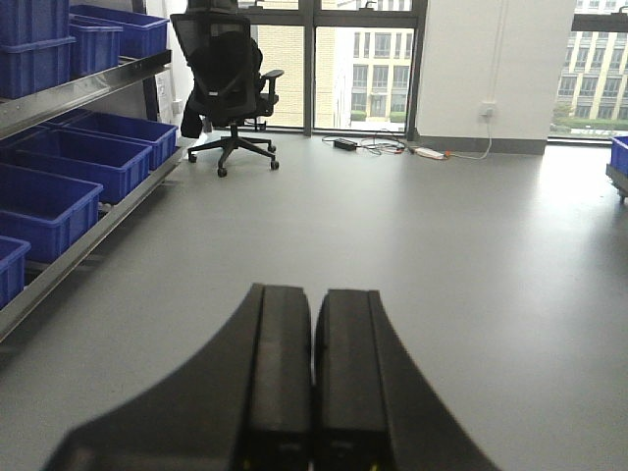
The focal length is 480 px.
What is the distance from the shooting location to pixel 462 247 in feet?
7.146

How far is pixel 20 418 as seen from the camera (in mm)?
1275

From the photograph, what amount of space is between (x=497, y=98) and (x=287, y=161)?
60.39 inches

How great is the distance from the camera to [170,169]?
8.735 ft

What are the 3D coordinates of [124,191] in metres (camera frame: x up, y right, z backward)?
(0.094, -0.790, -2.084)

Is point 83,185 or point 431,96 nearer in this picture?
point 83,185

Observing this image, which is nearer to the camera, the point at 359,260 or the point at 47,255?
the point at 47,255

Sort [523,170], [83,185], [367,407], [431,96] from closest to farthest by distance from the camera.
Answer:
[367,407] → [83,185] → [523,170] → [431,96]

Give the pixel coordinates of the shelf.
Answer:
(88, 245)

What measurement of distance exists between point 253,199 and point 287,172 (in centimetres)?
49.1

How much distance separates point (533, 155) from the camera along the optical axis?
3.419m

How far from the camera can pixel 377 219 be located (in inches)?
96.42

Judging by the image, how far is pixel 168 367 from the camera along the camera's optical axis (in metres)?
1.455

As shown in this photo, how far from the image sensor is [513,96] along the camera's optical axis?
338.3cm

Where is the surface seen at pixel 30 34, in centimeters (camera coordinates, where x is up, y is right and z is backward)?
(51.3, -79.6, -139.4)

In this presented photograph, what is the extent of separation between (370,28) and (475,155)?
1.207m

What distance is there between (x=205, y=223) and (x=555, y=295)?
1548 mm

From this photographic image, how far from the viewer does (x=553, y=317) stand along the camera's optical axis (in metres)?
1.714
